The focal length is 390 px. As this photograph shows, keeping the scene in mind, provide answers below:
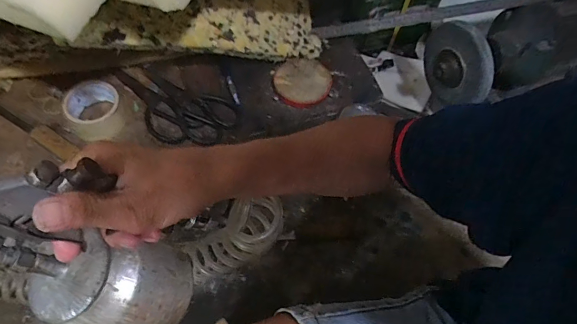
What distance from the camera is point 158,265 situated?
0.341 m

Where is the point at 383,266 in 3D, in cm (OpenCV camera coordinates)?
(18.6, 21.0, 78.1)

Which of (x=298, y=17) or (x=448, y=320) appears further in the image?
(x=298, y=17)

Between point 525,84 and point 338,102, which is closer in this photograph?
point 338,102

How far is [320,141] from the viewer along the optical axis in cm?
34.4

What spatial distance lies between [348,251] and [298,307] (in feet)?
1.253

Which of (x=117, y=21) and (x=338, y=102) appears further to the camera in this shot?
(x=338, y=102)

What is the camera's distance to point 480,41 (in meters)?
0.697

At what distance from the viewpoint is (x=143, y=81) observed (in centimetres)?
70.6

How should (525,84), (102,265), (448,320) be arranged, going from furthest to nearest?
1. (525,84)
2. (448,320)
3. (102,265)

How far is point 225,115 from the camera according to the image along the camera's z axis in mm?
682

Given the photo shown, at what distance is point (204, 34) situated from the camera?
62.9cm

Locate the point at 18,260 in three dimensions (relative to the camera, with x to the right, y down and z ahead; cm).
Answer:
(-19.2, 7.0, 26.3)

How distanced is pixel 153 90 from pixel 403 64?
58.9 centimetres

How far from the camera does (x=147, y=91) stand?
2.285 ft

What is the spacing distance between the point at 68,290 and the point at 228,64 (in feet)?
1.726

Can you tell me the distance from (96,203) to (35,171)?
1.49 inches

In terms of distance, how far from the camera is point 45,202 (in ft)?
0.700

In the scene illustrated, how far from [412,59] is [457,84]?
228 millimetres

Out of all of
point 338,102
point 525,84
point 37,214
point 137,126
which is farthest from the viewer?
point 525,84

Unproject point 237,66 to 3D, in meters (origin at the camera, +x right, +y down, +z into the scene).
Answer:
(-0.097, -0.178, 0.736)

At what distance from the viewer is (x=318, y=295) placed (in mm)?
748

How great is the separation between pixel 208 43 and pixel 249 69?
0.130 meters
